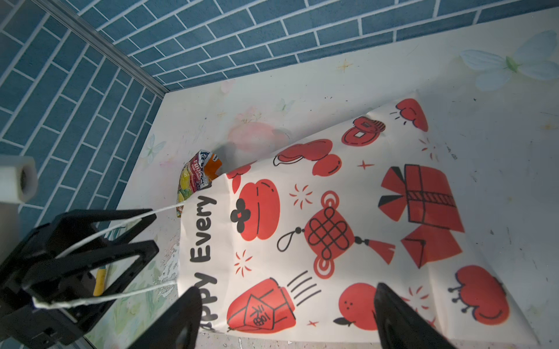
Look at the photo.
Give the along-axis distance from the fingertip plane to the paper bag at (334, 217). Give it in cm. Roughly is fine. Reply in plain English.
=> For the fingertips to be even with the paper bag at (334, 217), the arm must advance 9 cm.
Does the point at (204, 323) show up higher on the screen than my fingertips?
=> No.
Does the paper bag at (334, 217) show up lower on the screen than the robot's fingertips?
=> No.
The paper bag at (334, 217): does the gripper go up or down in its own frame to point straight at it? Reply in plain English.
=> In the gripper frame, pointing straight at the paper bag at (334, 217) requires the gripper to move down.
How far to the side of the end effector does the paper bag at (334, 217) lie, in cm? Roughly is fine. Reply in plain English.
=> The side-to-side move that centers the gripper on the paper bag at (334, 217) is 5 cm right.
